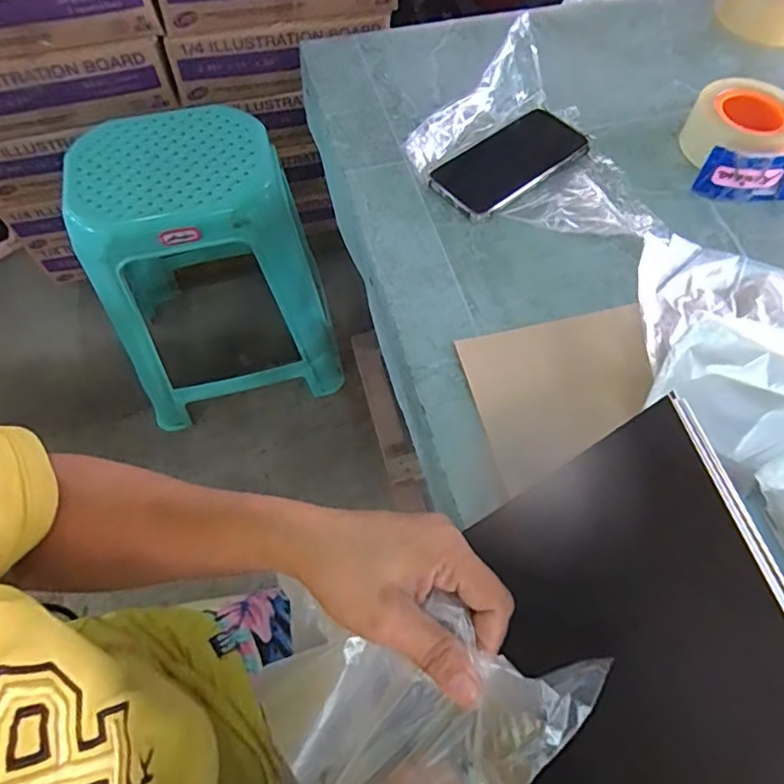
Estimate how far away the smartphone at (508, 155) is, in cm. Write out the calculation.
Opposite edges: (449, 200), (572, 127)
Physical span parallel to the image plane ≈ 14.4 cm
Span in the image = √((572 − 449)² + (200 − 127)²) = 143 px
Focal length ≈ 590 px
Distance = focal length × physical span ÷ span in the image = 590 × 14.4 ÷ 143 = 59.4 cm
